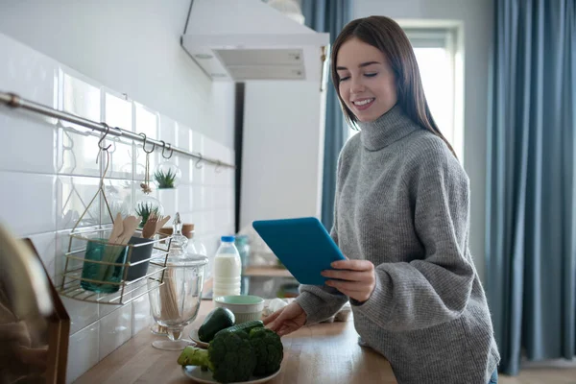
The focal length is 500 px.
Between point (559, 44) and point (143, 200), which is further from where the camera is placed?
point (559, 44)

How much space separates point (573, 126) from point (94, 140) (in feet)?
9.32

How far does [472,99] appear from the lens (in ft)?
10.0

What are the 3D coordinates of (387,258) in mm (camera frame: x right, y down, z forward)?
(206, 138, 1026)

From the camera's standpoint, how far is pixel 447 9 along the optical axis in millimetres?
3012

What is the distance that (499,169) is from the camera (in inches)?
116

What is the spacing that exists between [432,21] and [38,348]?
9.60 feet

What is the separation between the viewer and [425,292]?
0.87 meters

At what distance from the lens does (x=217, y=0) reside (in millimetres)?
1772

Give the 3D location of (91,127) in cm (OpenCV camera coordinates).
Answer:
(-37, -12, 92)

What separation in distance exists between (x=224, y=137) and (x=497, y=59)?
171 cm

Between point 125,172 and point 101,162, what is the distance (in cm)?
12

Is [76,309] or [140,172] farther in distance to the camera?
[140,172]

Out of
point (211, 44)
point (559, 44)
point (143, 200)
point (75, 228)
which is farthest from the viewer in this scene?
point (559, 44)

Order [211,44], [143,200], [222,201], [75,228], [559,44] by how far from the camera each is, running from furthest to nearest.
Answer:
[559,44], [222,201], [211,44], [143,200], [75,228]

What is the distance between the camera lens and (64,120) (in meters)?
0.85

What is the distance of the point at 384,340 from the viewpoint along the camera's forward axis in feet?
3.47

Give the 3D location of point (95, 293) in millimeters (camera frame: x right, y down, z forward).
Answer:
(-345, 182, 889)

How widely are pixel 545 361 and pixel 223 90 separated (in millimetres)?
2508

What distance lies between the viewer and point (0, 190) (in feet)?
2.40

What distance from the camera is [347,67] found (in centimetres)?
109

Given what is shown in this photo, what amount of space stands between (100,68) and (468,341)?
3.16ft
